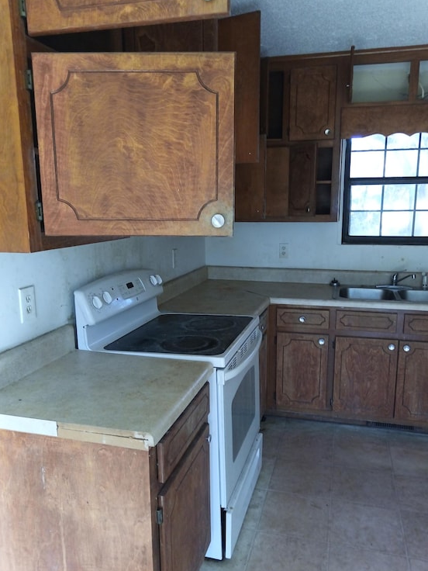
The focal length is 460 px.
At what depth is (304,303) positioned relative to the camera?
113 inches

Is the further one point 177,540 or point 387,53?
point 387,53

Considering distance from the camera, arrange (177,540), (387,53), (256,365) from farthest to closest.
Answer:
(387,53) → (256,365) → (177,540)

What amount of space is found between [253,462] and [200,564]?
2.19 ft

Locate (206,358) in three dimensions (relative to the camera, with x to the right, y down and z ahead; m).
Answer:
(-0.03, 0.27, 1.69)

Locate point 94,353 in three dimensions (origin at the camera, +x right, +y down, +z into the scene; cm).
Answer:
(-46, 26, 177)

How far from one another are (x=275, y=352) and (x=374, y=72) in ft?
6.29

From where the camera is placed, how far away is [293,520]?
2.10 meters

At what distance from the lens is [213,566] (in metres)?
1.84

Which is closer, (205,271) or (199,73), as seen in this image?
(199,73)

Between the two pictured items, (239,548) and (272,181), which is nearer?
(239,548)

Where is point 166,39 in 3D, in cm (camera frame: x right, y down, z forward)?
(-17, -86, 163)

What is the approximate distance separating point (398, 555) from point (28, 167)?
6.69ft

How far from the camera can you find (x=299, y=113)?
2937 millimetres

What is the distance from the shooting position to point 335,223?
336 centimetres

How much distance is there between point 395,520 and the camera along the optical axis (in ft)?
6.89

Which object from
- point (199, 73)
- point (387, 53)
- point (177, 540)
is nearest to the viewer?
point (199, 73)

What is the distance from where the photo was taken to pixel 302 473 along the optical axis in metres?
2.47

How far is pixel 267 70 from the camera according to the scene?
2.85 metres

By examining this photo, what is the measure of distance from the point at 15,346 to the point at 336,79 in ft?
7.99

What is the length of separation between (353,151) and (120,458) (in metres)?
2.81

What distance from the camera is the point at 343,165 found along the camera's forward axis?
10.8 ft

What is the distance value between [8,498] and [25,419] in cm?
27
